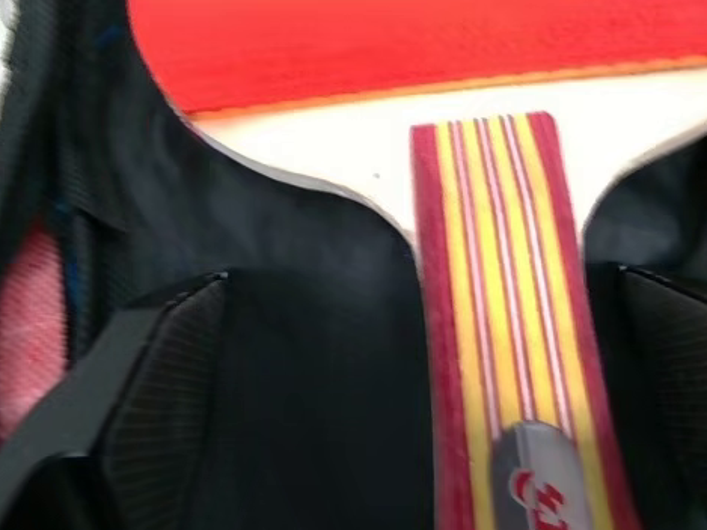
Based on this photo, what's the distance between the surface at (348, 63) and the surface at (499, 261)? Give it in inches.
Roughly 1.8 inches in a straight line.

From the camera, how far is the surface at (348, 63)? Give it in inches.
Its depth is about 4.2 inches.

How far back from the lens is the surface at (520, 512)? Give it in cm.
The depth is 7.4 centimeters.

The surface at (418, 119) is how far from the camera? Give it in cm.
About 10.2 centimeters.

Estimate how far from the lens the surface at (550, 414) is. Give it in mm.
Roughly 82 millimeters from the viewpoint.

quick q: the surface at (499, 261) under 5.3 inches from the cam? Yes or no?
Yes

